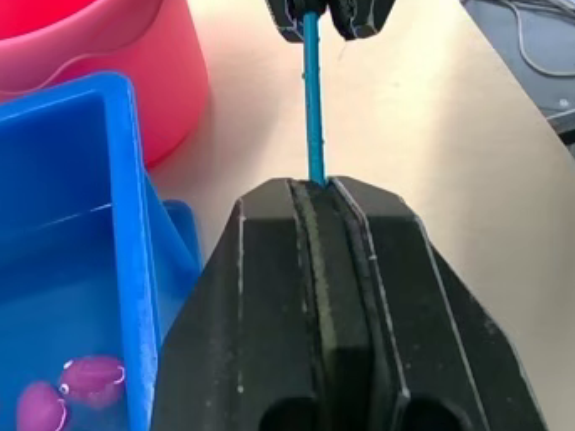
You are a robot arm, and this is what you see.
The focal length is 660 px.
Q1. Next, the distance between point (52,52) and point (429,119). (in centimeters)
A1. ~15.6 centimeters

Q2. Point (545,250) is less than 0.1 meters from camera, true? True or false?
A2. false

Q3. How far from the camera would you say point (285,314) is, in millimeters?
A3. 62 millimeters or so.

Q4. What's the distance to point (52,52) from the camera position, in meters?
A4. Depth: 0.226 meters.

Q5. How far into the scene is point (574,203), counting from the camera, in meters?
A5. That's 0.251 meters.

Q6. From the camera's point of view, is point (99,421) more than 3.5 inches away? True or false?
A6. true

